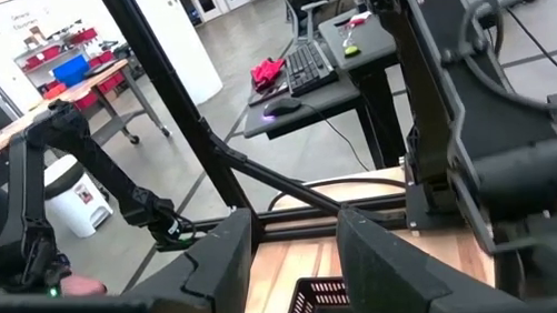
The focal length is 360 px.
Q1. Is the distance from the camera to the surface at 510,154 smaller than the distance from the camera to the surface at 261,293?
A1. yep

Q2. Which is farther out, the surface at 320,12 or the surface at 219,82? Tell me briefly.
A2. Looks like the surface at 219,82.

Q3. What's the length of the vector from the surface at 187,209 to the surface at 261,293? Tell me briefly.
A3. 2.1 meters

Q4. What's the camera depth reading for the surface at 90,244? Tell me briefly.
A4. Somewhere near 2.8 meters.

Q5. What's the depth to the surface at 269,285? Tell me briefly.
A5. 0.6 meters or so.

